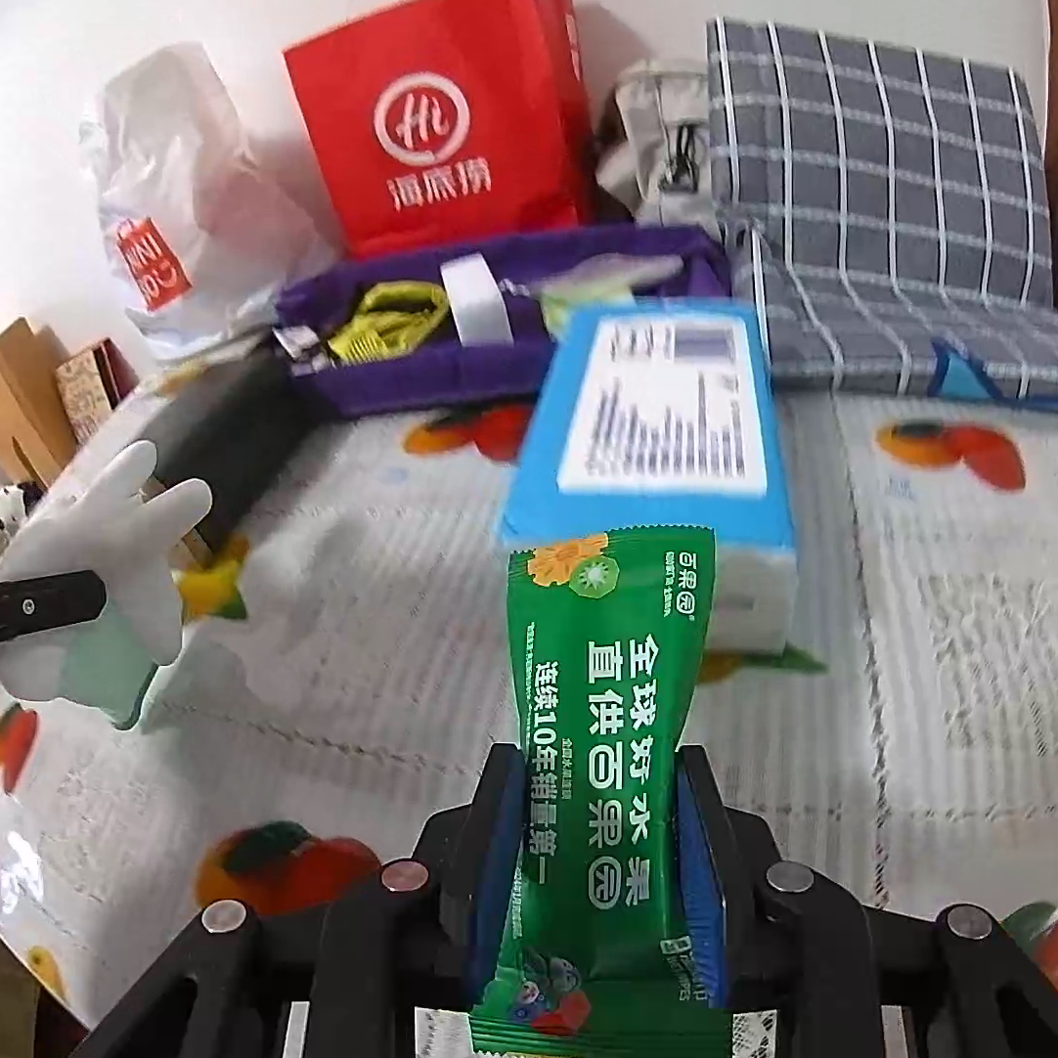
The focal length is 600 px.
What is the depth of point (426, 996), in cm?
6.4
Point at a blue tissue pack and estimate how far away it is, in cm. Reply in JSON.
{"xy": [654, 434], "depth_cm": 19.2}
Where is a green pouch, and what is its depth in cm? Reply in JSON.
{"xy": [610, 727], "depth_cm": 11.8}
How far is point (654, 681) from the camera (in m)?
0.120
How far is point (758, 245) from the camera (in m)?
0.317
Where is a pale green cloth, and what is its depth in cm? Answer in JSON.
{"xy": [107, 674], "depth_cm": 18.7}
